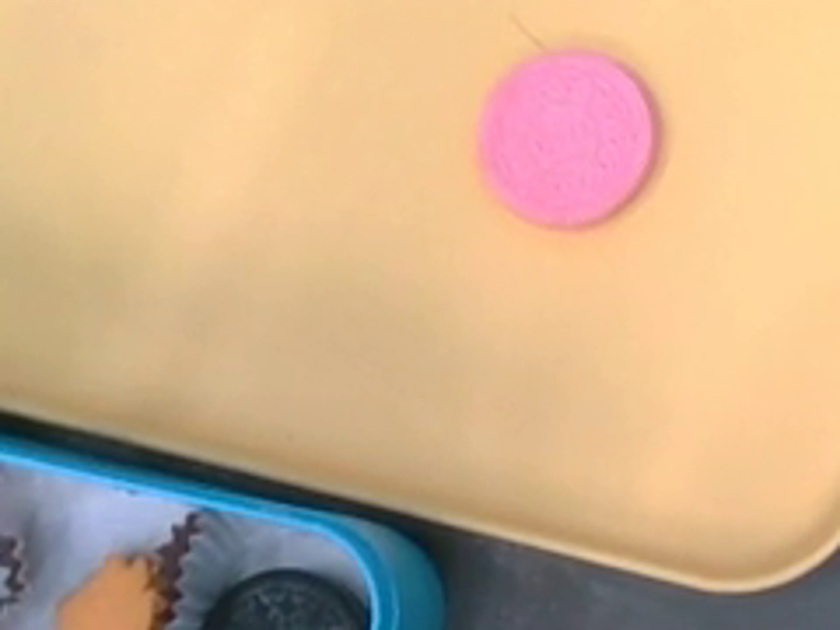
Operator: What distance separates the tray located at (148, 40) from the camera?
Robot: 0.365 metres
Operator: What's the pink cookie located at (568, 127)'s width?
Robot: 0.044 metres
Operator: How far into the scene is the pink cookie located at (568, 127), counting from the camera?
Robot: 0.344 metres
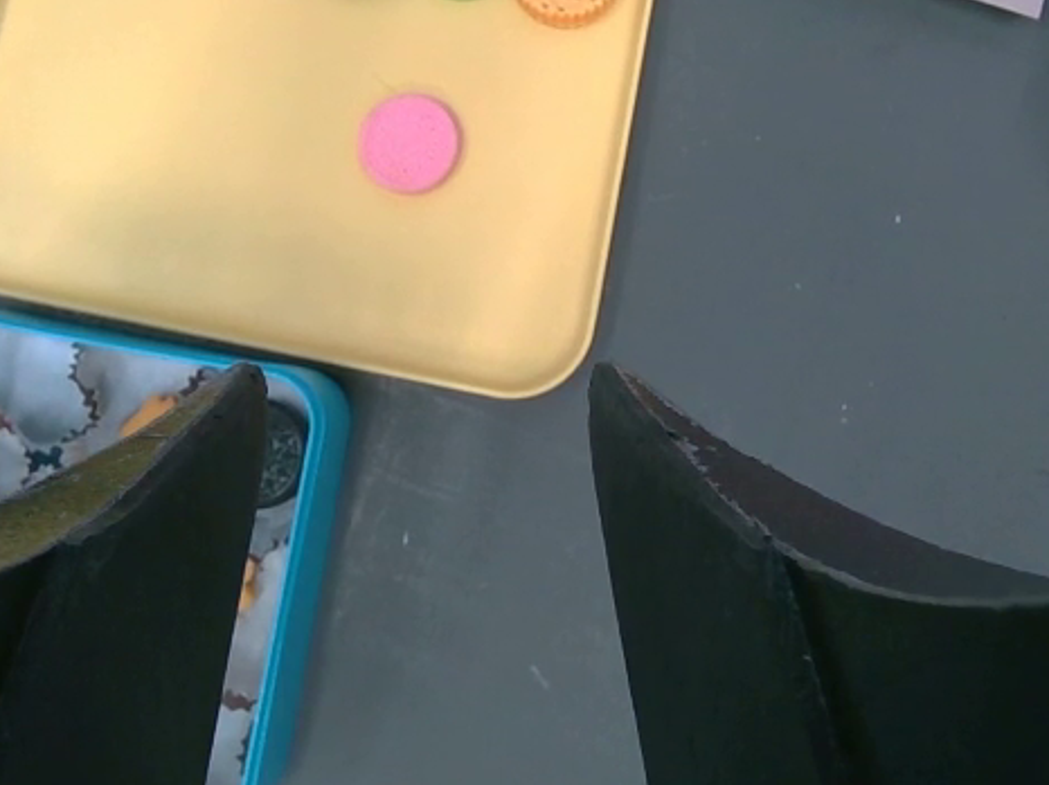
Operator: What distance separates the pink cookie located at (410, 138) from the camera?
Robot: 0.390 metres
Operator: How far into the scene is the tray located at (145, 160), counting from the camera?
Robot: 0.404 metres
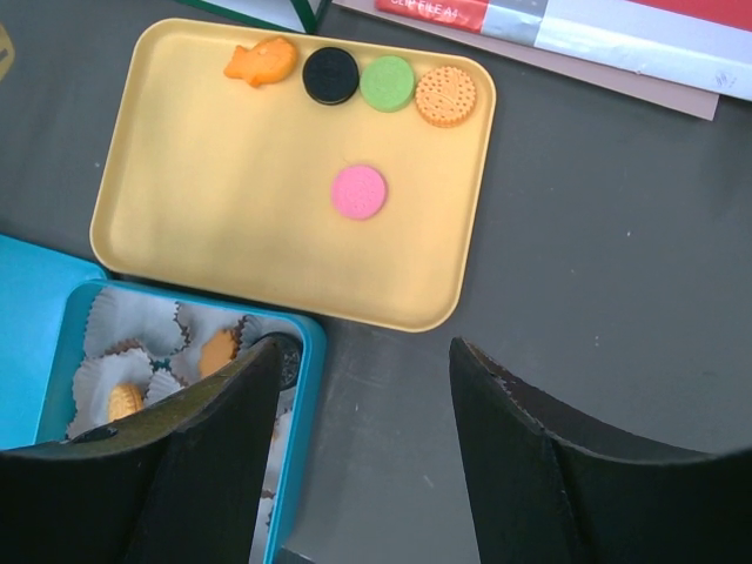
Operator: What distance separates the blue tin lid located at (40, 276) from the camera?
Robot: 0.395 metres
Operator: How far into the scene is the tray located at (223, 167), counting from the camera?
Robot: 0.386 metres
